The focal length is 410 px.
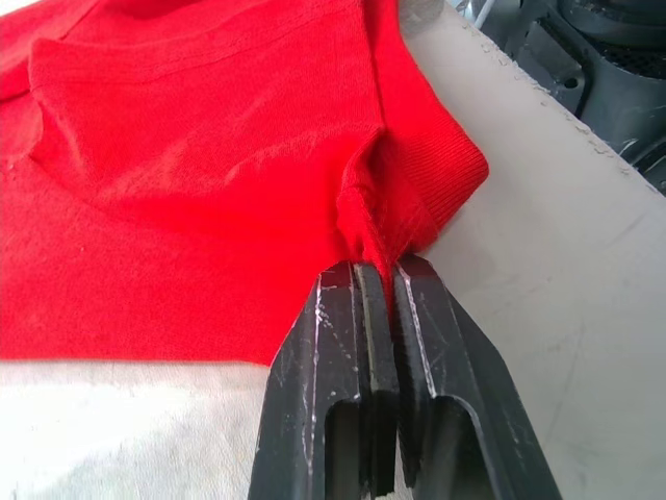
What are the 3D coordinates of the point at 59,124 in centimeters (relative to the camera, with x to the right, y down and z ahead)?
(-10.2, -4.6, 15.1)

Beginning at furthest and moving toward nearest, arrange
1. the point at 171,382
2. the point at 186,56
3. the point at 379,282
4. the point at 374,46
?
the point at 186,56, the point at 374,46, the point at 171,382, the point at 379,282

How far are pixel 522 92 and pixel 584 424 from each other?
85 millimetres

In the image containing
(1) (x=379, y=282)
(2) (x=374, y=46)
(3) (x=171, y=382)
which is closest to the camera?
(1) (x=379, y=282)

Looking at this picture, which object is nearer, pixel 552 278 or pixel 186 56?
pixel 552 278

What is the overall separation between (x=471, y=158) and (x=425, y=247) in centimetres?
2.6

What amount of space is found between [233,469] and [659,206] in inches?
4.32

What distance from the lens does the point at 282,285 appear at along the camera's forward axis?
0.325ft

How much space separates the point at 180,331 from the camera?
10.3 centimetres

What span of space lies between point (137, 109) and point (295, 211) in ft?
0.301

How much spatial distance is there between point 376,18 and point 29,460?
0.157 metres

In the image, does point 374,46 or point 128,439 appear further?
point 374,46

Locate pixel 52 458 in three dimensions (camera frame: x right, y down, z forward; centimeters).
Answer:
(-6.6, 5.0, 9.5)

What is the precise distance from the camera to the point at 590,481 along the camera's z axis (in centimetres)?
7.0

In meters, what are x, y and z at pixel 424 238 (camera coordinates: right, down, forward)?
(0.021, -0.002, 0.095)

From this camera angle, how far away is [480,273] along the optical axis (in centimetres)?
9.2

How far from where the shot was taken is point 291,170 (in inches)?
4.19

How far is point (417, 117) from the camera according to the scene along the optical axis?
0.109m

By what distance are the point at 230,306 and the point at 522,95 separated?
0.097m

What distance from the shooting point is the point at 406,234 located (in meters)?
0.093

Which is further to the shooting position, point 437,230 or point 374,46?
point 374,46

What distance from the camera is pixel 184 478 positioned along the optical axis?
86mm

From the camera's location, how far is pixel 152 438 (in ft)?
0.299
